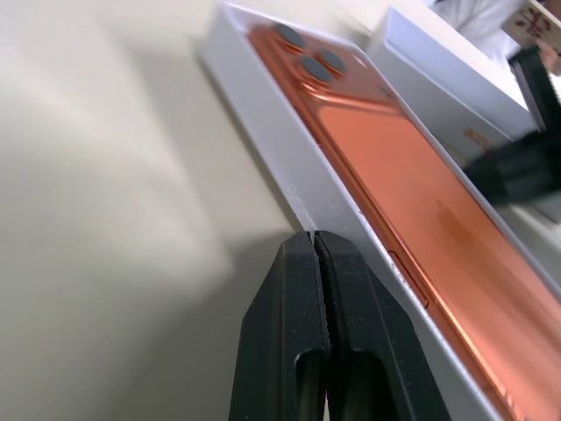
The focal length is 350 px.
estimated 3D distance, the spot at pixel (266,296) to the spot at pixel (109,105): 3 inches.
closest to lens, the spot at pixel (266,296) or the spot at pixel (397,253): The spot at pixel (266,296).
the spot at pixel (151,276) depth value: 3 inches.
